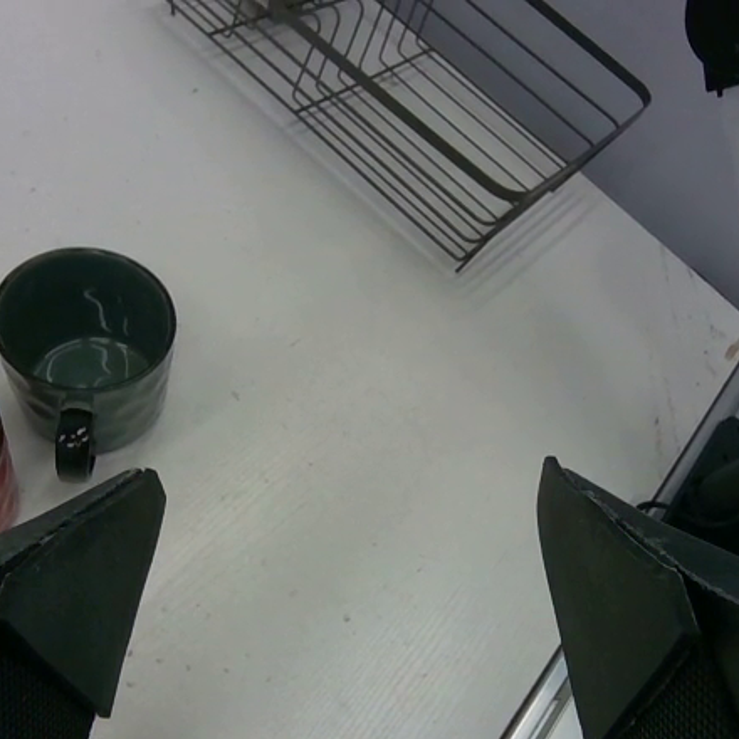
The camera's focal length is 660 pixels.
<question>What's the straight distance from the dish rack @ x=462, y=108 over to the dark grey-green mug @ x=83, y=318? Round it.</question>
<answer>46cm</answer>
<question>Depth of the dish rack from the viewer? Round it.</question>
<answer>67cm</answer>
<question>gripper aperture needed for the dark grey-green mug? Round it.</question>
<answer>9cm</answer>
